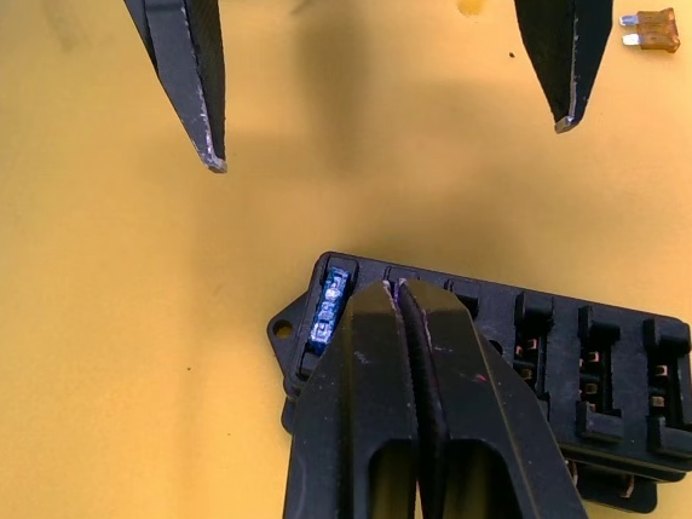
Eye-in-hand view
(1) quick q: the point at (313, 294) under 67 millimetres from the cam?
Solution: No
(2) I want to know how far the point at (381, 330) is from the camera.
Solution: Estimated at 7.3 centimetres.
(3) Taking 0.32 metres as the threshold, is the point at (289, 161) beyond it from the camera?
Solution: No
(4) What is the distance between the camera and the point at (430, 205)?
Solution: About 14.7 centimetres.
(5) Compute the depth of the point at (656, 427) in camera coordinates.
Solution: Its depth is about 10.6 centimetres.
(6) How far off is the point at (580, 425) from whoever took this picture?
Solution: It's about 10.6 centimetres away.
